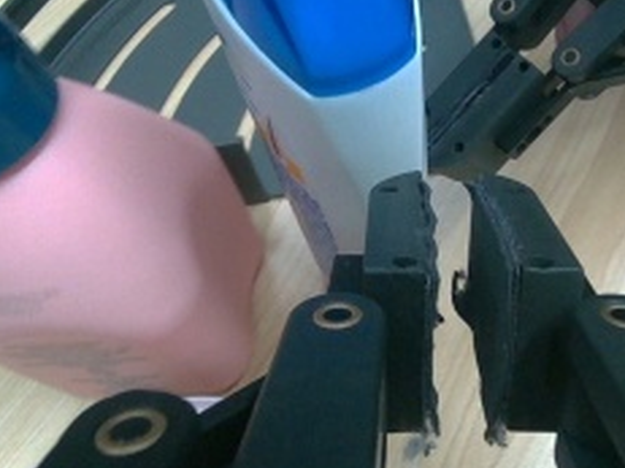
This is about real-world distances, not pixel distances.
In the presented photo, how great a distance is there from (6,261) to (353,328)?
10.0 cm

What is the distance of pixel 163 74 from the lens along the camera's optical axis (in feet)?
0.95

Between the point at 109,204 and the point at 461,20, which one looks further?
the point at 461,20

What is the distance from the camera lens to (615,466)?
6.2 cm

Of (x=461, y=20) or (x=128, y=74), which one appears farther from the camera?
(x=128, y=74)

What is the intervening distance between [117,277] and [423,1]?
208mm

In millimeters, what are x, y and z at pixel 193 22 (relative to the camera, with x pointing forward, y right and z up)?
(303, -59, 107)

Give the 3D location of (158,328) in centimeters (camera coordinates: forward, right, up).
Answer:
(16.3, -4.0, -2.5)

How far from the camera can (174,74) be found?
0.944ft

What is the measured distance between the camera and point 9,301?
0.475 feet

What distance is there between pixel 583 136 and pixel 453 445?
134 millimetres

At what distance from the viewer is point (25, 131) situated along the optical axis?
0.13 metres

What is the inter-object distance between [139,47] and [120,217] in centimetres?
18.0

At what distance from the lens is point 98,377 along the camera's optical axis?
7.04 inches

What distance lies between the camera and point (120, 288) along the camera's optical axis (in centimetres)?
15.2

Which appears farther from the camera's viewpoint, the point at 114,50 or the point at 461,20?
the point at 114,50

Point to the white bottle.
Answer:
[342, 136]

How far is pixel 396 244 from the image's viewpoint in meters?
0.08
